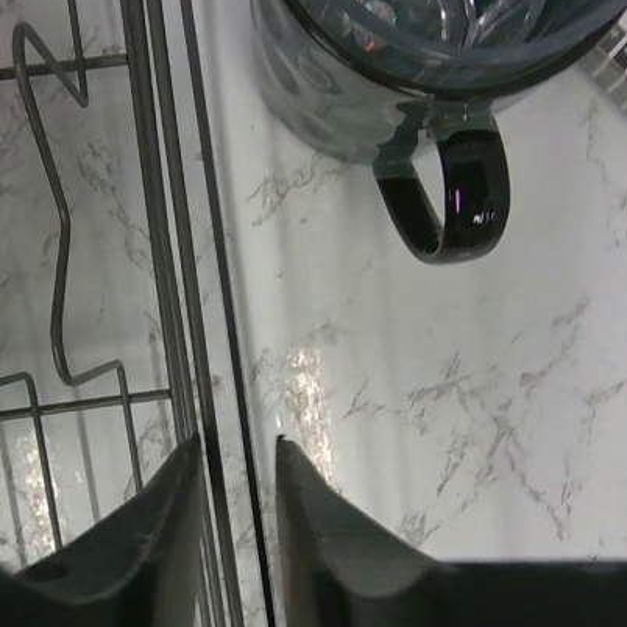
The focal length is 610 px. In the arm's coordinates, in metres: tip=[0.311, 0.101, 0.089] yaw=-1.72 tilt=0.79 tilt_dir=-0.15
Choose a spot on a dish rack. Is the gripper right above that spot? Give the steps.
Dish rack: pixel (189, 395)
Where the gripper would land: (239, 410)
Error right in the picture ≈ -0.019 m
Error up in the picture ≈ 0.005 m
Picture right, in the arm's axes = (cos(yaw), sin(yaw)) = (cos(-1.72), sin(-1.72)) = (-0.149, -0.989)
Picture up, in the arm's axes = (-sin(yaw), cos(yaw)) = (0.989, -0.149)
Move = error right × picture right + error up × picture up = -0.019 × (-0.149, -0.989) + 0.005 × (0.989, -0.149) = (0.008, 0.018) m
Target = tip + move = (0.311, 0.101) + (0.008, 0.018) = (0.319, 0.119) m
Distance to move = √(0.008² + 0.018²) = 0.01970 m
Lined up (within 0.02 m)? 0.01970 < 0.02, so yes
